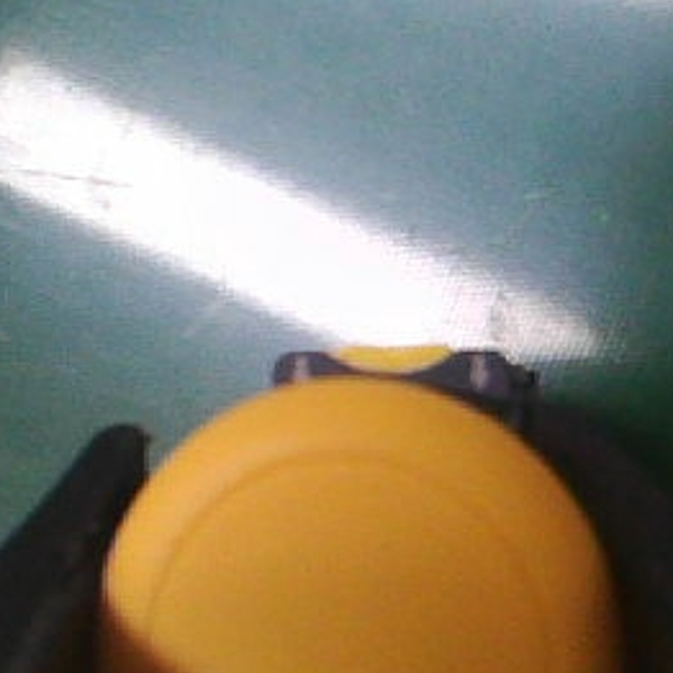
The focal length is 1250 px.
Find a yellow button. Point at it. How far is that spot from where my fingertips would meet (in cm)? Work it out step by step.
Where the fingertips would meet: at (355, 517), depth ≈ 11.7 cm
Yellow button: at (358, 625), depth ≈ 8.4 cm
Forward = object depth - fingertip depth = 8.4 - 11.7 = -3.3 cm
Right of the fingertips ≈ 0.0 cm
Down from the fingertips ≈ -0.2 cm
Total distance = sqrt(forward^2 + right^2 + down^2) = sqrt((-3.3)^2 + 0.0^2 + (-0.2)^2) = 3.3 cm
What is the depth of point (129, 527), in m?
0.09
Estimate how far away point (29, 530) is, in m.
0.10
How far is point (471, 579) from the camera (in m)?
0.09
